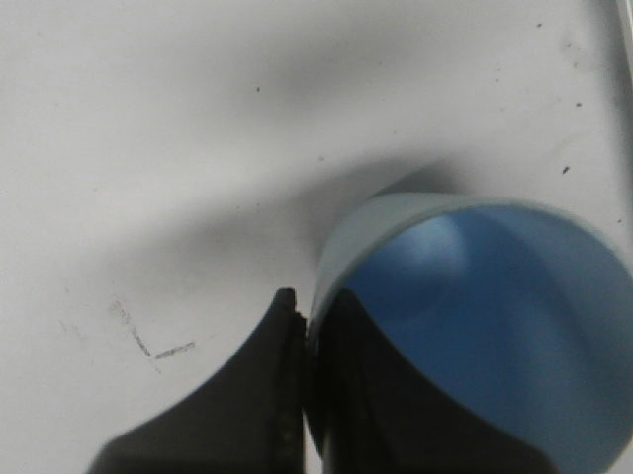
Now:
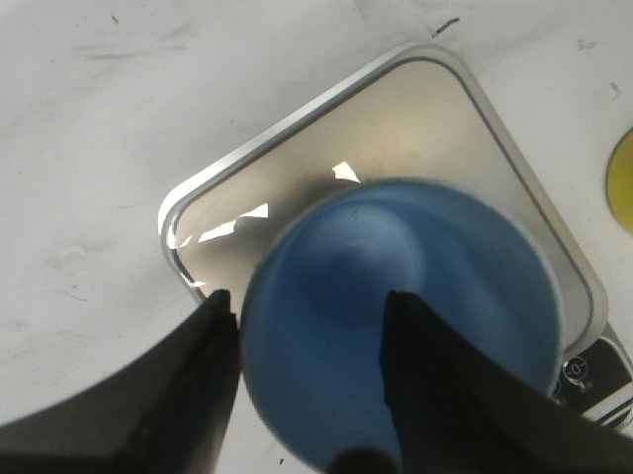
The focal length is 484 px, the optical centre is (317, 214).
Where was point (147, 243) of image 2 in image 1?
out of view
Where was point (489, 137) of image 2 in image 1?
out of view
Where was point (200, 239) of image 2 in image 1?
out of view
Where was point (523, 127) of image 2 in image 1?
out of view
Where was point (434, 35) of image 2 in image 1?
out of view
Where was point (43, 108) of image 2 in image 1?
out of view
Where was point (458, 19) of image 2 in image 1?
out of view
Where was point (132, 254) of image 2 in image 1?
out of view
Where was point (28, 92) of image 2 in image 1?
out of view
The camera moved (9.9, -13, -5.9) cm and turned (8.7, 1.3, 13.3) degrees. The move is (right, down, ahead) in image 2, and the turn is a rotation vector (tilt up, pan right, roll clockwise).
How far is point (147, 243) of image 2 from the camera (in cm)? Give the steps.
Same point in image 1: out of view, so can't triangulate
Depth ~ 22.7 cm
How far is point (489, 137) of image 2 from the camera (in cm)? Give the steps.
Same point in image 1: out of view, so can't triangulate
Depth ~ 19.4 cm
